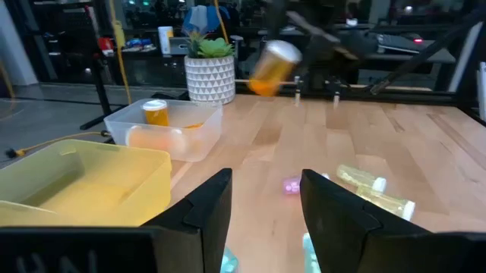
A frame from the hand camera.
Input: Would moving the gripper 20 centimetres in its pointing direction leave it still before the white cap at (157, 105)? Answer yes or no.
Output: yes
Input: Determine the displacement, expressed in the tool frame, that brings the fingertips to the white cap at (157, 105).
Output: 18.8 centimetres left; 4.9 centimetres down; 38.9 centimetres forward
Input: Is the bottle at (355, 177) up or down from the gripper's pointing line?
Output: down
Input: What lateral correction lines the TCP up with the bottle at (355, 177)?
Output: 15.0 centimetres right
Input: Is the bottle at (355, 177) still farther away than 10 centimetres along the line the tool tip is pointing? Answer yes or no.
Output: yes
